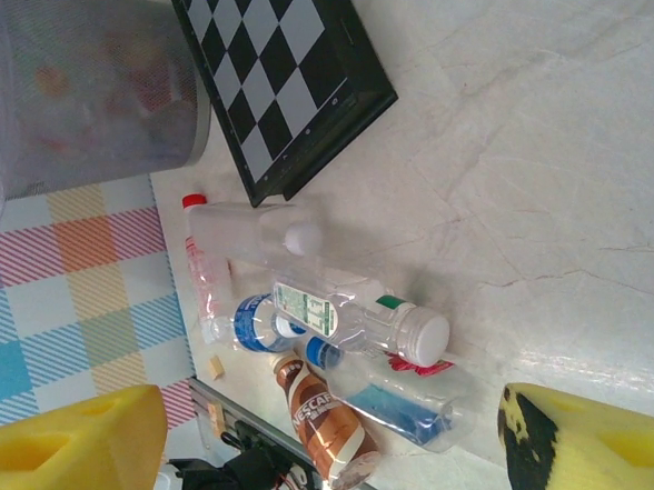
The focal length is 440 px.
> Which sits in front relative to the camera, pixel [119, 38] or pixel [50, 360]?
pixel [119, 38]
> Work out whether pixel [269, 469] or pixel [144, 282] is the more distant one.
pixel [144, 282]
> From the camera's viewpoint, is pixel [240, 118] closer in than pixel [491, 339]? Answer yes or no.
no
